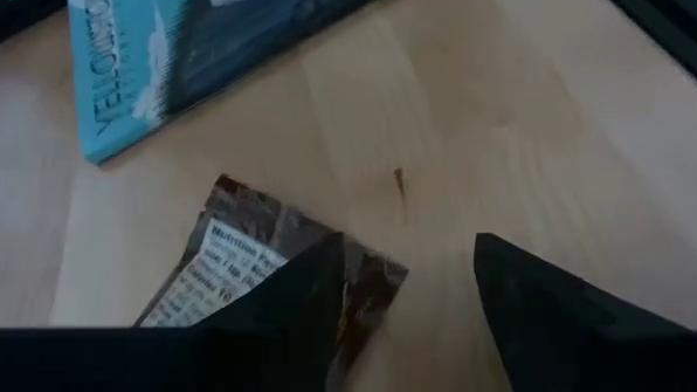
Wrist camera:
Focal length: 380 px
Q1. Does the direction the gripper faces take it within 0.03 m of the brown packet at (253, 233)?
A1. nope

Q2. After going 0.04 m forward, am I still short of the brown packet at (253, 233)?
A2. nope

